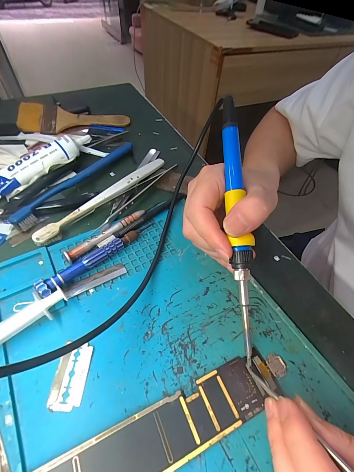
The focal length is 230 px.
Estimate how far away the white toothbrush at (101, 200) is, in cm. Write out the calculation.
Edge pixels: (33, 242), (164, 162)
Actual size across the view: about 18.1 cm
Size in the image = sqrt((164 - 33)^2 + (242 - 162)^2) = 153 px
Depth = focal length * actual size / size in the image = 230 * 18.1 / 153 = 27.2 cm
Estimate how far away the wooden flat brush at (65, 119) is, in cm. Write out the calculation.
Edge pixels: (17, 115), (128, 126)
Actual size across the view: about 17.9 cm
Size in the image = sqrt((128 - 17)^2 + (126 - 115)^2) = 112 px
Depth = focal length * actual size / size in the image = 230 * 17.9 / 112 = 36.8 cm
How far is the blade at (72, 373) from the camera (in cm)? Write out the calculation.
Edge pixels: (86, 343), (68, 412)
Actual size across the view: about 5.1 cm
Size in the image = sqrt((86 - 68)^2 + (412 - 343)^2) = 71 px
Depth = focal length * actual size / size in the image = 230 * 5.1 / 71 = 16.5 cm
